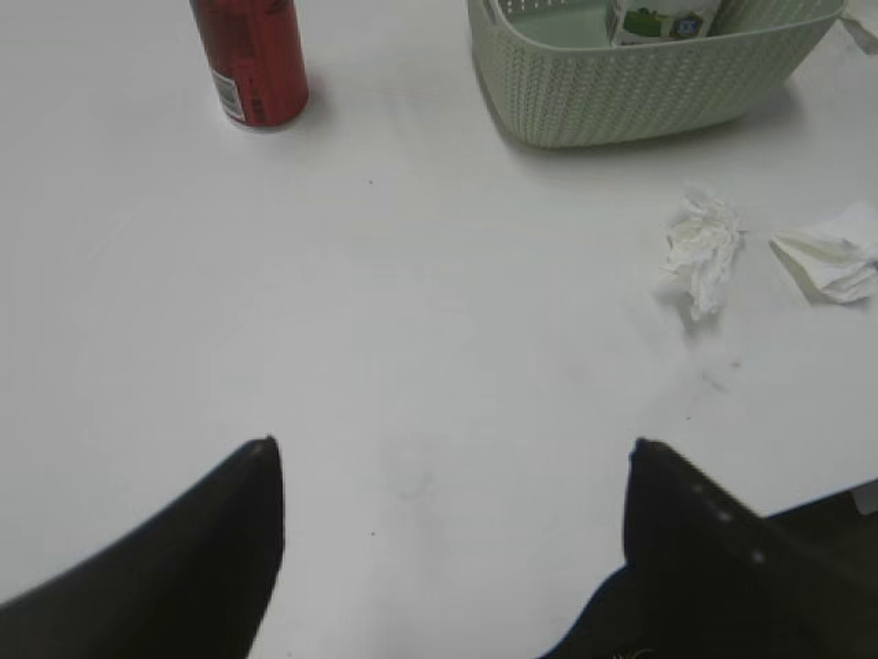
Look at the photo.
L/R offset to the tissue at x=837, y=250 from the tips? 226 mm right
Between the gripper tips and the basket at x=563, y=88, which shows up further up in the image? the basket at x=563, y=88
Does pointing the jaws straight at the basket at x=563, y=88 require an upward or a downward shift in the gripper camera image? up
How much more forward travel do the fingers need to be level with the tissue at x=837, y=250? about 280 mm
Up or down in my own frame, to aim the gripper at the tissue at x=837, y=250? down
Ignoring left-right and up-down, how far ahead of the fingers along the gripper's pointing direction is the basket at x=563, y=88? about 289 mm
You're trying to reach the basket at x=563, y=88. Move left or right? right
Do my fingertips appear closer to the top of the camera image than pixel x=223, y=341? no
